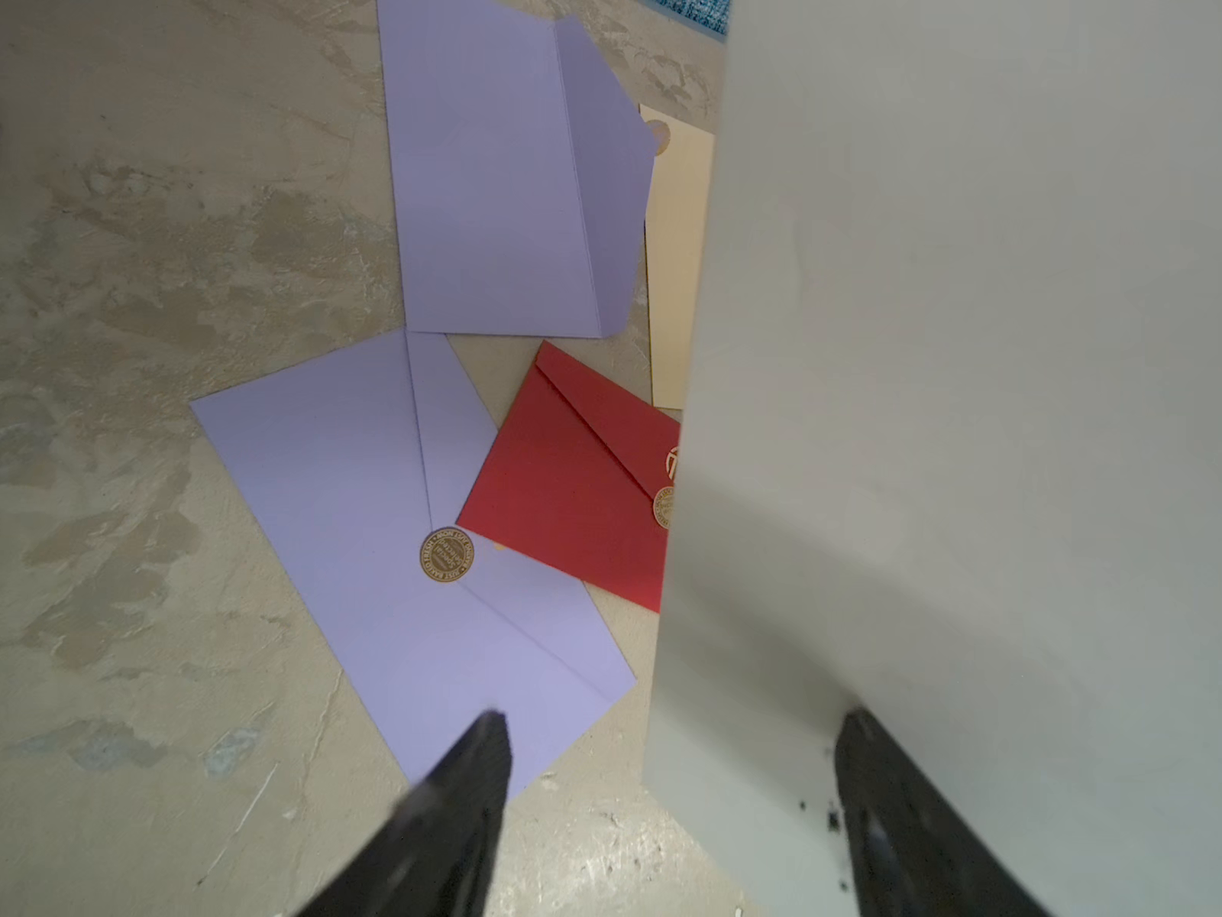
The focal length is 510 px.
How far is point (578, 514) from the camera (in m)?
0.29
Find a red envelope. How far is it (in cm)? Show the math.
Position in the image: (575, 482)
Endpoints: (556, 568), (632, 395)
Apparent size = √((632 - 556)² + (568 - 395)²) = 189 px
Real size ≈ 10.7 cm
Distance = focal length · real size / apparent size = 510 · 10.7 / 189 = 28.9 cm
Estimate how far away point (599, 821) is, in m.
0.26
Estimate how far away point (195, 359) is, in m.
0.22
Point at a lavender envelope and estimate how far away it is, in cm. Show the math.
Position in the image: (350, 444)
Endpoints: (310, 360), (546, 765)
Apparent size = √((546 - 310)² + (765 - 360)²) = 469 px
Real size ≈ 21.7 cm
Distance = focal length · real size / apparent size = 510 · 21.7 / 469 = 23.6 cm
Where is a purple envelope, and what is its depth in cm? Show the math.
Position in the image: (518, 135)
Endpoints: (392, 168), (651, 168)
Apparent size = 651 - 392 = 259 px
Real size ≈ 14.8 cm
Distance = focal length · real size / apparent size = 510 · 14.8 / 259 = 29.1 cm
